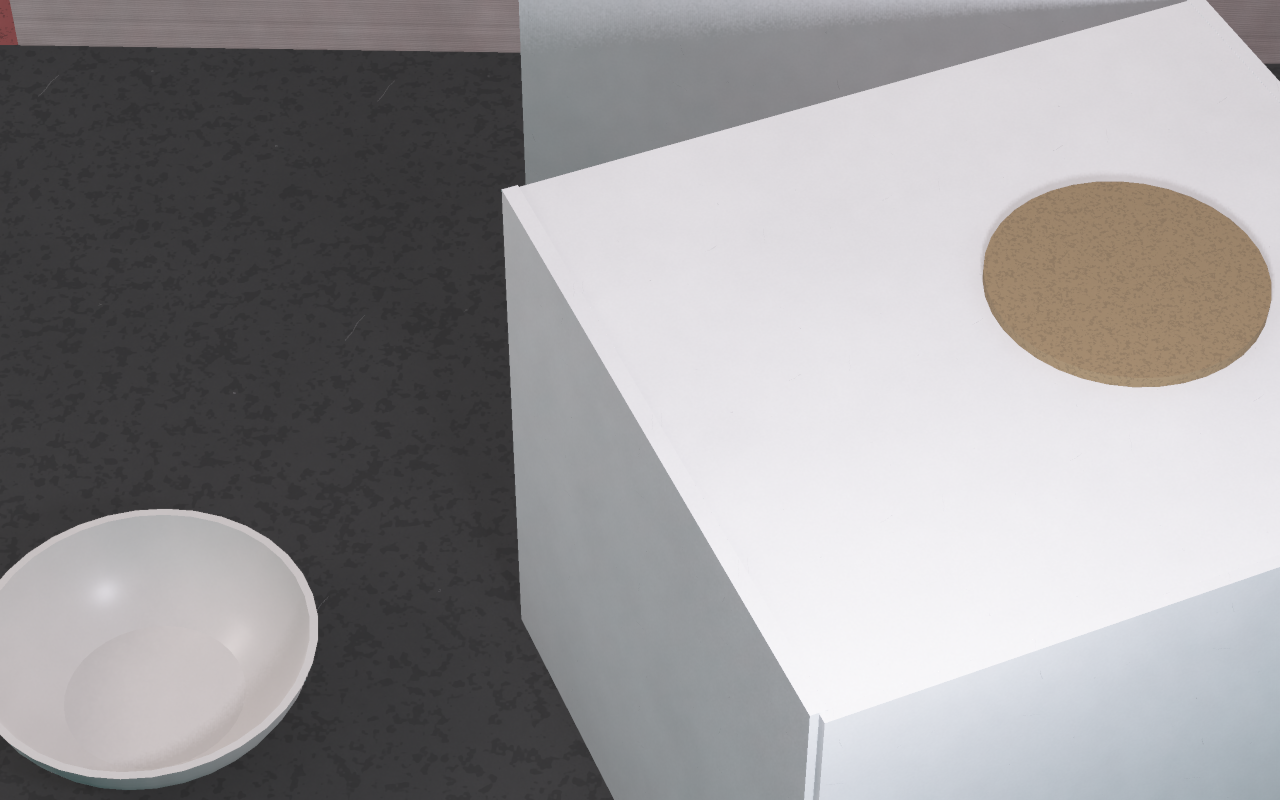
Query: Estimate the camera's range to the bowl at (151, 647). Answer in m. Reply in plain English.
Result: Close to 1.06 m.
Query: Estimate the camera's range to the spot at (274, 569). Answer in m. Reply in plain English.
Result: Close to 1.05 m.
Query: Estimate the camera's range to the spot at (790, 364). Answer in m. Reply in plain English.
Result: Close to 0.87 m.
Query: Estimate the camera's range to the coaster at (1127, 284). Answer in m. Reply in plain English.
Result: Close to 0.89 m.
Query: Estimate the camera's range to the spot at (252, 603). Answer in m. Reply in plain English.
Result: Close to 1.06 m.
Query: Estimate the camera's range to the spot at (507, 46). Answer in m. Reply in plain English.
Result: Close to 1.68 m.
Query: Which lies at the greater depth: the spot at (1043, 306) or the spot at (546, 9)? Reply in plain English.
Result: The spot at (546, 9) lies farther out.
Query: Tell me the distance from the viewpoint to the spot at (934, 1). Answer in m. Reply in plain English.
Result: Close to 1.03 m.
